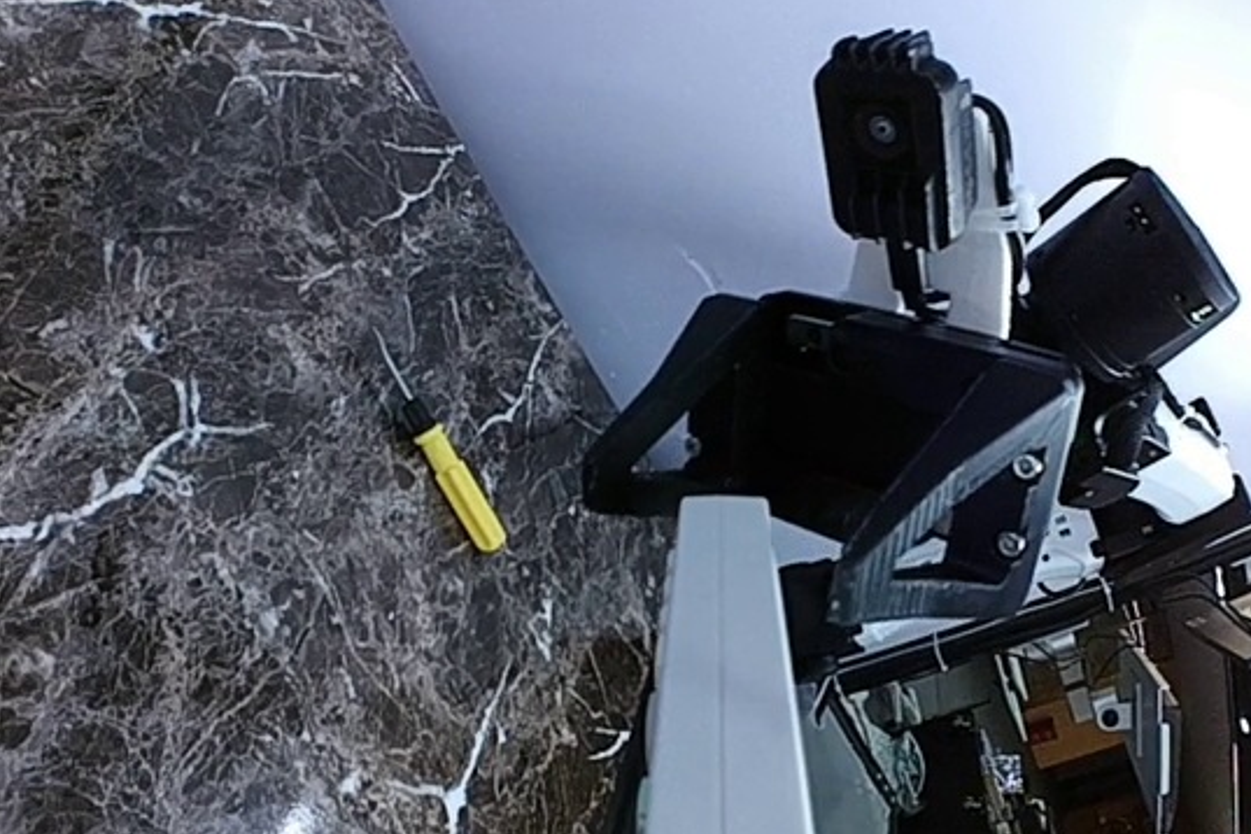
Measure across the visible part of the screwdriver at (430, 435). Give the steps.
Physical span ≈ 13.3 cm
Opposite edges: (383, 356), (497, 548)
Apparent span = √((497 - 383)² + (548 - 356)²) = 223 px
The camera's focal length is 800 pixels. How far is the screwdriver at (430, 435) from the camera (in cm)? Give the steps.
Depth = focal length × physical span / apparent span = 800 × 13.3 / 223 = 47.7 cm
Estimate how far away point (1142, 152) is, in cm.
59.4
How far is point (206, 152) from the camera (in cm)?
34.4
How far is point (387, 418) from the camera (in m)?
0.428
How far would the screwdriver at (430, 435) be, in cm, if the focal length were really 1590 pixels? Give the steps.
Depth = focal length × physical span / apparent span = 1590 × 13.3 / 223 = 94.8 cm
